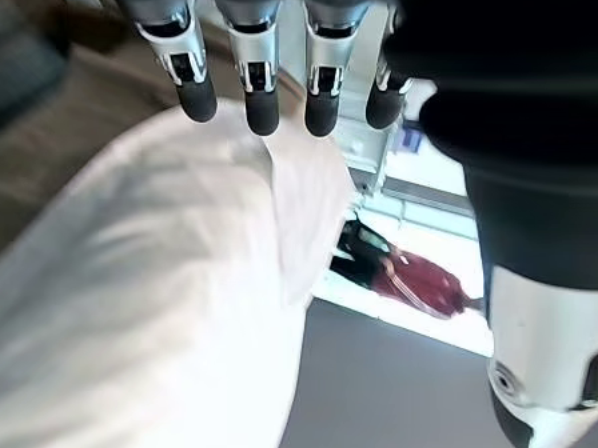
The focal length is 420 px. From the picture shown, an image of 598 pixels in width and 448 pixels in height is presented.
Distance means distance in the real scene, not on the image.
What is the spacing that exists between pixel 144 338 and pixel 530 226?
0.327 m

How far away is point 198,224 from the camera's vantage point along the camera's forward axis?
41.5 centimetres

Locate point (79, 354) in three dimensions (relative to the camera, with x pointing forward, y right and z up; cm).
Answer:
(32.1, -16.3, -9.7)

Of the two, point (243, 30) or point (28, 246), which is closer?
point (243, 30)

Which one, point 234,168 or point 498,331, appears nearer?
point 498,331

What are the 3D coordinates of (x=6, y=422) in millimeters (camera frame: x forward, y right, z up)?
(284, -192, -130)

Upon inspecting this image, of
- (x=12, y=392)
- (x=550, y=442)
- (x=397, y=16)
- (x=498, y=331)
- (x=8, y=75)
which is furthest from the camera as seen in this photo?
(x=8, y=75)

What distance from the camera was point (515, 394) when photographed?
134mm

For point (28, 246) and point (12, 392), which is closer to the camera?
point (12, 392)

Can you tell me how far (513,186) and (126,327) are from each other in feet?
1.092

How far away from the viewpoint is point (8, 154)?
1.502 ft

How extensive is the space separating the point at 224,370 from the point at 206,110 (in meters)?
0.306

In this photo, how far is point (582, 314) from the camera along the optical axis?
0.098 meters

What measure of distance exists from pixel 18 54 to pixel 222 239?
0.542 metres

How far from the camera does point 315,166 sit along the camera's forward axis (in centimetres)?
54.1

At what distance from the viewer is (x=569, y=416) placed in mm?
129

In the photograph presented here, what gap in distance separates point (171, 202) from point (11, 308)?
154 mm

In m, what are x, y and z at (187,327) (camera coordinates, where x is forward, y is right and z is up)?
(0.373, -0.098, -0.091)

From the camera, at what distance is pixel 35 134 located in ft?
1.588

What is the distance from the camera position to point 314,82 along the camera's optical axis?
0.158 metres

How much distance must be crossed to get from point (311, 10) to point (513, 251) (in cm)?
8.6

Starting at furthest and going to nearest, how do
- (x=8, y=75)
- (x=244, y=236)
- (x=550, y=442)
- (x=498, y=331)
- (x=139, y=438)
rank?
(x=8, y=75) > (x=244, y=236) > (x=139, y=438) > (x=550, y=442) > (x=498, y=331)

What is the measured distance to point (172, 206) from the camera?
0.414 meters
